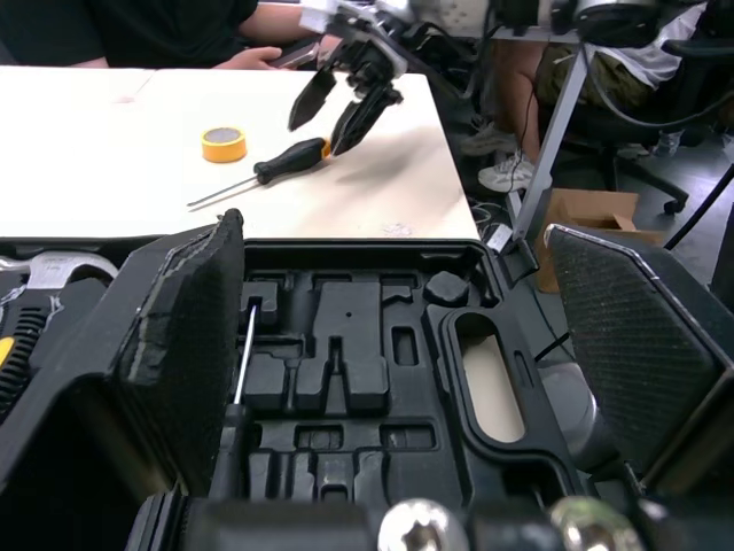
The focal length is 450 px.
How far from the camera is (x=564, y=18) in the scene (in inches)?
13.60

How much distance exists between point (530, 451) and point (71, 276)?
0.964 feet

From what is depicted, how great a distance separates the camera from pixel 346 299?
29.5cm

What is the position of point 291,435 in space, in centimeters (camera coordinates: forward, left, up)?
(23.3, 3.8, -8.4)

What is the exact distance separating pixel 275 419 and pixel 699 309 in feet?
0.70

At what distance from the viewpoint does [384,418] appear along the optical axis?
0.801 feet

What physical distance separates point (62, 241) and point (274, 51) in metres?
0.73

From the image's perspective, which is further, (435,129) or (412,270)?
(435,129)

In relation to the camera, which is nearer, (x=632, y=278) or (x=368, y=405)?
(x=632, y=278)

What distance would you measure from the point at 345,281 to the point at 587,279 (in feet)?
0.75

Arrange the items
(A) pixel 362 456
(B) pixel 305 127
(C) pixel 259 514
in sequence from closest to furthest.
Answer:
(C) pixel 259 514 → (A) pixel 362 456 → (B) pixel 305 127

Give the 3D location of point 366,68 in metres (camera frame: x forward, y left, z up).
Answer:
(0.373, -0.001, 0.169)

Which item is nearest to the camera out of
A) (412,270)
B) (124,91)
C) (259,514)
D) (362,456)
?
(259,514)

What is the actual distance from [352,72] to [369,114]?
38 millimetres

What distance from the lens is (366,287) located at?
302 millimetres

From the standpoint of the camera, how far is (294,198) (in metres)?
0.43

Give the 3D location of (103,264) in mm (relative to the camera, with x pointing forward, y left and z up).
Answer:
(300, 175, 5)

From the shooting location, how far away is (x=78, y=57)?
760 mm

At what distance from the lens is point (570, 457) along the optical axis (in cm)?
21.8

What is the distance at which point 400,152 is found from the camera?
50.9cm

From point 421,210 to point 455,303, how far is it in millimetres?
146

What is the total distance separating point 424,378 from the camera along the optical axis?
0.26 metres

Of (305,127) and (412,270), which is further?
(305,127)
